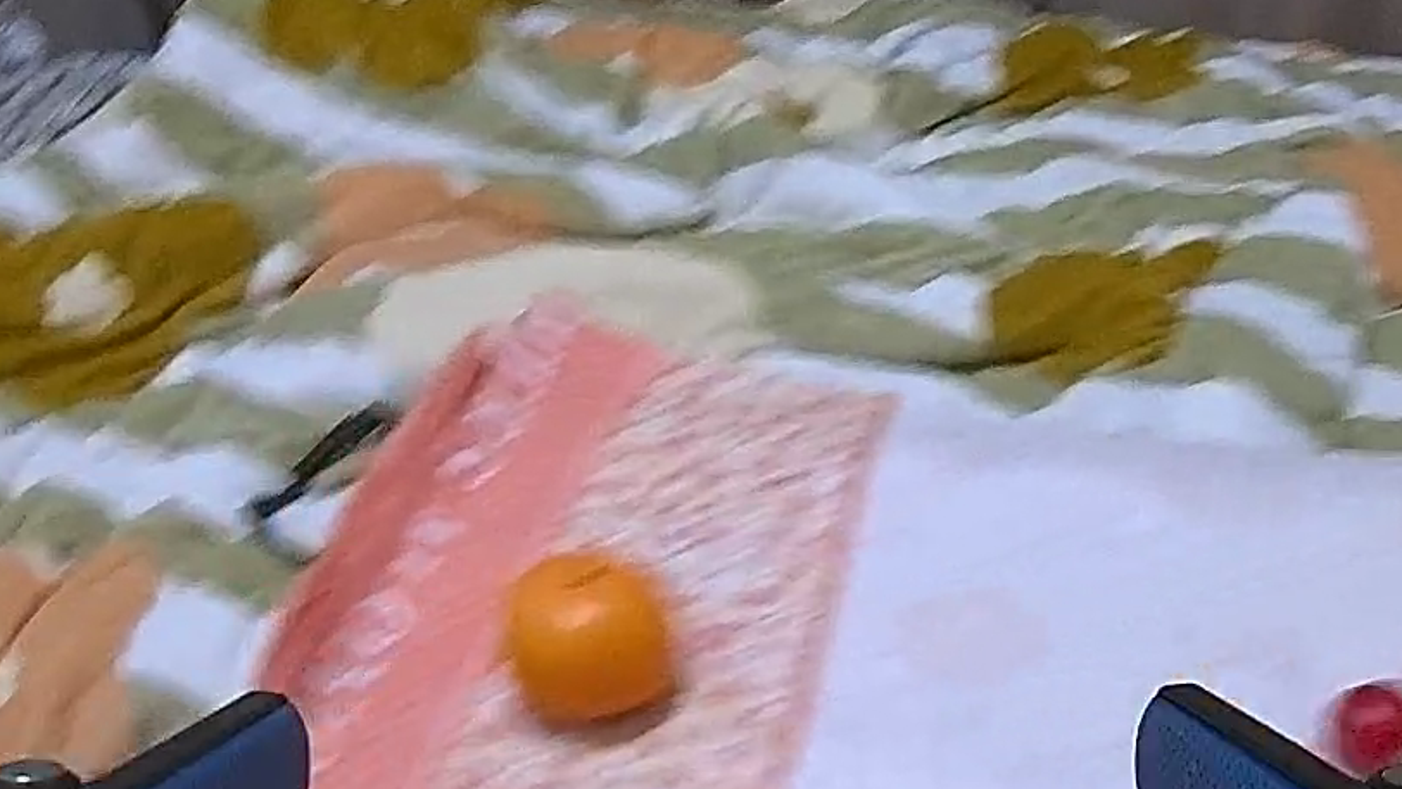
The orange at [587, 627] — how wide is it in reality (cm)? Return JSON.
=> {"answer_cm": 5.2}
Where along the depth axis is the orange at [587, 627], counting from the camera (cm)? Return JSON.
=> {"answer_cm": 39.9}
